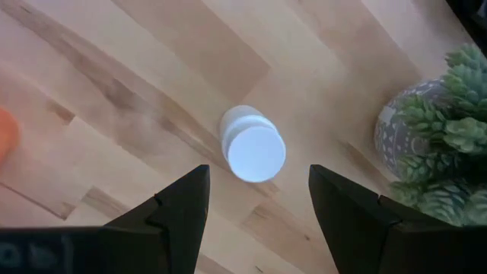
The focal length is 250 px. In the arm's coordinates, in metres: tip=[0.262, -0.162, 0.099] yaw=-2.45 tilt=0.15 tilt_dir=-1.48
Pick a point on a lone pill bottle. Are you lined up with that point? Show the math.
Lone pill bottle: at (253, 148)
Where the gripper would land: (254, 151)
Gap right in the image ~ -0.001 m
Gap up in the image ~ 0.002 m
Image right, in the arm's axes = (cos(yaw), sin(yaw)) = (cos(-2.45), sin(-2.45)) = (-0.770, -0.638)
Image up, in the arm's axes = (-sin(yaw), cos(yaw)) = (0.638, -0.770)
Move = gap right * image right + gap up * image up = -0.001 * (-0.770, -0.638) + 0.002 * (0.638, -0.770) = (0.002, -0.001) m
Goal = tip + move = (0.262, -0.162) + (0.002, -0.001) = (0.264, -0.163) m
Distance to move = sqrt(0.002**2 + (-0.001)**2) = 0.002 m
Lined up (within 0.02 m)? 0.002 < 0.02, so yes
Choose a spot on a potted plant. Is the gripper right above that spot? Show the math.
Potted plant: at (439, 129)
Where the gripper would land: (254, 151)
Gap right in the image ~ 0.107 m
Gap up in the image ~ 0.014 m
Image right, in the arm's axes = (cos(yaw), sin(yaw)) = (cos(-2.45), sin(-2.45)) = (-0.770, -0.638)
Image up, in the arm's axes = (-sin(yaw), cos(yaw)) = (0.638, -0.770)
Move = gap right * image right + gap up * image up = 0.107 * (-0.770, -0.638) + 0.014 * (0.638, -0.770) = (-0.073, -0.079) m
Goal = tip + move = (0.262, -0.162) + (-0.073, -0.079) = (0.189, -0.241) m
Distance to move = sqrt((-0.073)**2 + (-0.079)**2) = 0.108 m
Lined up (within 0.02 m)? 0.108 >= 0.02, so no
